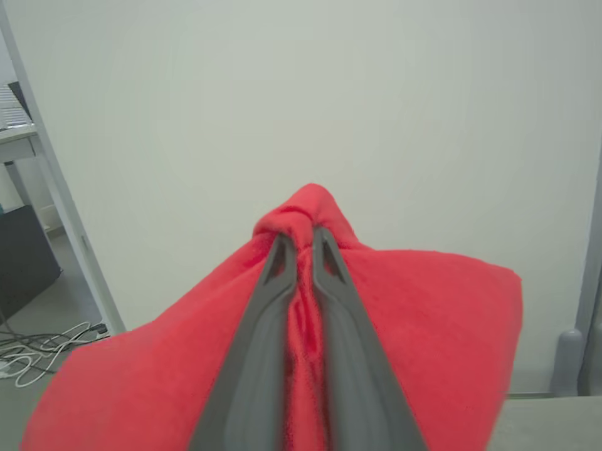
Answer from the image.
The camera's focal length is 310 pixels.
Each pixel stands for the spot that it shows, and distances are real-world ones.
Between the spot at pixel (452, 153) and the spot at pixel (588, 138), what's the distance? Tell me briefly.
Around 19.5 cm.

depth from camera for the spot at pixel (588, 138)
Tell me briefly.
About 42.4 cm.

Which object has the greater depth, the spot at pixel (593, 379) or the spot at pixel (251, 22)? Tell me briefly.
The spot at pixel (593, 379), it's more distant.

